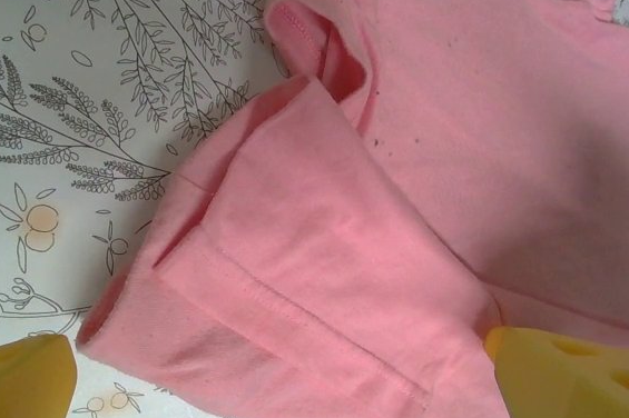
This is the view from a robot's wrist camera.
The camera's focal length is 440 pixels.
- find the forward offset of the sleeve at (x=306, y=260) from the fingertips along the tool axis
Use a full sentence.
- The sleeve at (x=306, y=260) lies ahead of the gripper tips, along the gripper axis, by 95 mm.
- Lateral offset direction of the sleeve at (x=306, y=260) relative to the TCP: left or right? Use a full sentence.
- To reach the sleeve at (x=306, y=260), the hand has to go right.
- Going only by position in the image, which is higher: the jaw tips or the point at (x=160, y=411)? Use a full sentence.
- The jaw tips are higher in the image.
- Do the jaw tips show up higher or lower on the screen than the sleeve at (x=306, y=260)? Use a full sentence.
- The jaw tips are lower in the 2D image.
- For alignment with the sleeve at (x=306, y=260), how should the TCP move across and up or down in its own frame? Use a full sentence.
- The in-plane displacement from the gripper axis to the sleeve at (x=306, y=260) amounts to 12 mm to the right and 42 mm down.
